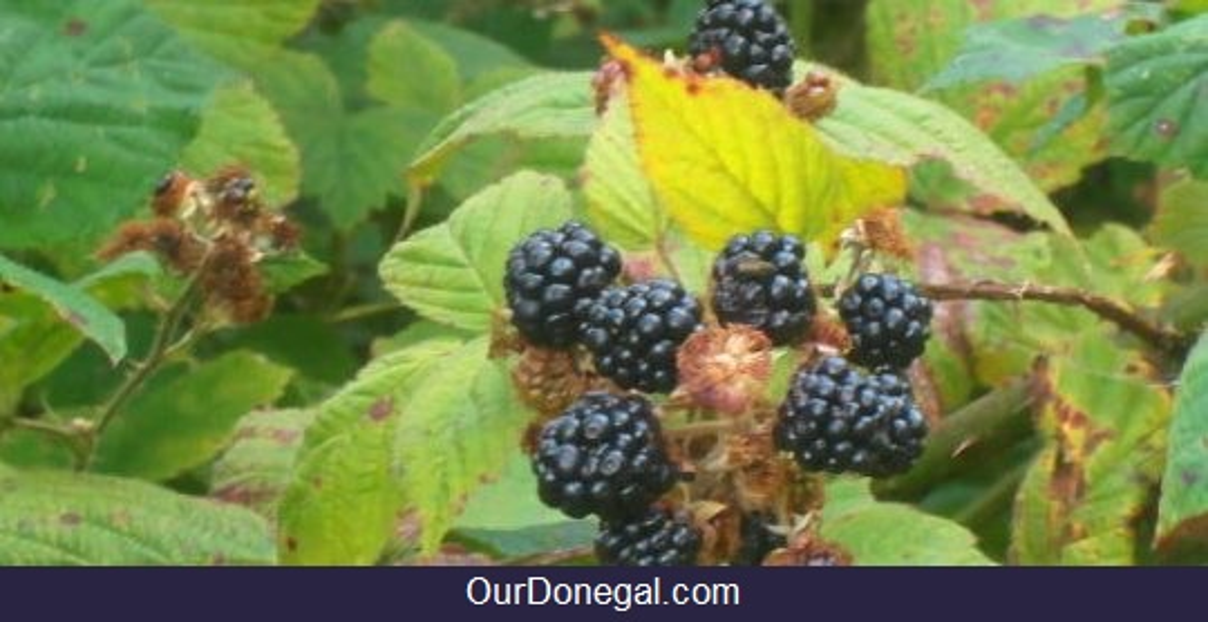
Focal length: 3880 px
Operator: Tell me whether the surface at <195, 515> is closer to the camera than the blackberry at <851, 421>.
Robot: No.
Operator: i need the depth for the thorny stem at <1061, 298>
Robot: 0.616 m.
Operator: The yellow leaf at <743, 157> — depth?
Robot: 0.557 m.
